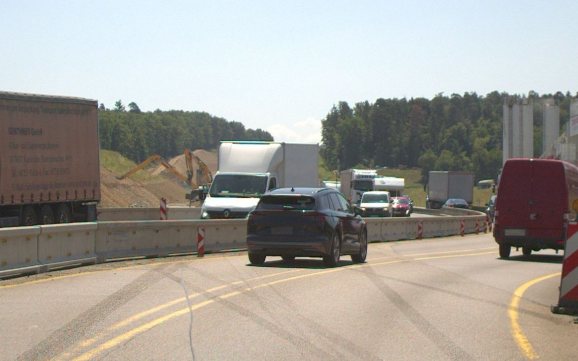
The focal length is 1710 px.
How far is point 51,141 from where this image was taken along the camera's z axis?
45.6m

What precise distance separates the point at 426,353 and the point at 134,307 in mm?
5643

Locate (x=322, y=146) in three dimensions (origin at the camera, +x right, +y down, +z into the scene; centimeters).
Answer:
(110, -108, 5537)

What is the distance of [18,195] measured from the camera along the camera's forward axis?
142ft

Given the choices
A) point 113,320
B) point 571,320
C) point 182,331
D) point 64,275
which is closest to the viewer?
point 182,331

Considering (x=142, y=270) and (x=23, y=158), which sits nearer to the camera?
(x=142, y=270)

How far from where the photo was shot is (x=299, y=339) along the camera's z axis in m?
17.5

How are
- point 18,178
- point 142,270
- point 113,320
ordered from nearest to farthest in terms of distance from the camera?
1. point 113,320
2. point 142,270
3. point 18,178

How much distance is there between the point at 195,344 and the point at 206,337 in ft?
1.81

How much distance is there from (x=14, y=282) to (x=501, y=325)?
30.9 ft

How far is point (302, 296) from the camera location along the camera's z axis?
2422 cm

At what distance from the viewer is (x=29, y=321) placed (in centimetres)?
1909

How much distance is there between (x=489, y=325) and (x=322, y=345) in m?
3.72

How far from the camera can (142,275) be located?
28.7 meters

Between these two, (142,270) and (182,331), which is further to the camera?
(142,270)

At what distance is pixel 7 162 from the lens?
42604 mm

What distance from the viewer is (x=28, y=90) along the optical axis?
44.2 m

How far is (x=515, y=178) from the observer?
44159 mm

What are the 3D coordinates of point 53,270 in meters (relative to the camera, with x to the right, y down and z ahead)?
(-4.00, 1.53, 28.93)

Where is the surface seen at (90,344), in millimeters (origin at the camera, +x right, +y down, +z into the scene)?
(-1931, 1580, 16526)

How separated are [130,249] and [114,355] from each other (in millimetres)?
18963

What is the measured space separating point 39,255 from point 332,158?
28999mm

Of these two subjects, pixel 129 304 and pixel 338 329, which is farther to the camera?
pixel 129 304
